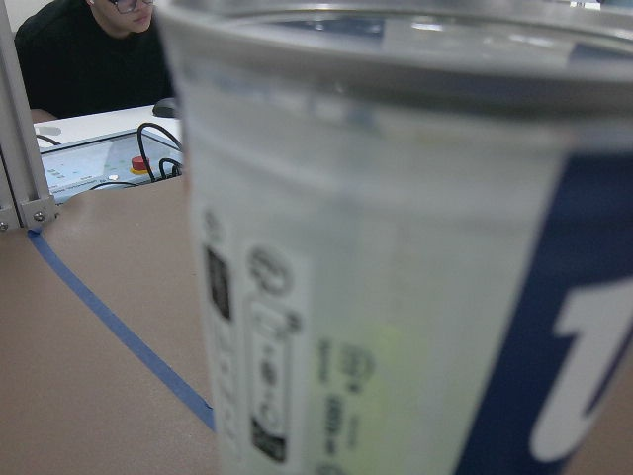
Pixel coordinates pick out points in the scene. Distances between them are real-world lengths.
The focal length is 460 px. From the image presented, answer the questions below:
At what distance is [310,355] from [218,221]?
0.056 m

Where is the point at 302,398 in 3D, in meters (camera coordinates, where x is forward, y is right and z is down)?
(0.137, -0.004, 0.047)

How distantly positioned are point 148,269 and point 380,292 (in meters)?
0.312

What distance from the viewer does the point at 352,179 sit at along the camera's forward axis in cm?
13.1

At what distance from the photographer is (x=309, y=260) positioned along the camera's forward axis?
13.3cm

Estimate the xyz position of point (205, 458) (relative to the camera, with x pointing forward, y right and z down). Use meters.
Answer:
(0.247, -0.060, 0.118)

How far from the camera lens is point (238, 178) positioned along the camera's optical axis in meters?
0.147

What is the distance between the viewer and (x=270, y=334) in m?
0.140

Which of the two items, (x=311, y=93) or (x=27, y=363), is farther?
(x=27, y=363)

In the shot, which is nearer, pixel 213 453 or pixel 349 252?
pixel 349 252

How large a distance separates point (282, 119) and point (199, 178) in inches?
1.63

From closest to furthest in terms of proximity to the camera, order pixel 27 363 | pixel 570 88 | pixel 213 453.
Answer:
pixel 570 88 → pixel 213 453 → pixel 27 363

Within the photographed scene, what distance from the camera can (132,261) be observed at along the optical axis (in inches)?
15.90

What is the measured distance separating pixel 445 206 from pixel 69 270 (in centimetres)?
35.6

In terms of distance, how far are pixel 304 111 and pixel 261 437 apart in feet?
0.347

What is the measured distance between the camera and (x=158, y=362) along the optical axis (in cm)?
30.4

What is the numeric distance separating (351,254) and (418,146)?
36 millimetres

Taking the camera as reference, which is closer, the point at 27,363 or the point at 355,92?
the point at 355,92

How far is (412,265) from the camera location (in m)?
0.128

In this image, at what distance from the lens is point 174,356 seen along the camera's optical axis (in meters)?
0.309

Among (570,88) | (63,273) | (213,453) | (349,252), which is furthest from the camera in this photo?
(63,273)

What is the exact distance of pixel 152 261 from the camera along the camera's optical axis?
40.6cm

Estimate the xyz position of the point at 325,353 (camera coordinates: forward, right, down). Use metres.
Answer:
(0.132, 0.003, 0.033)
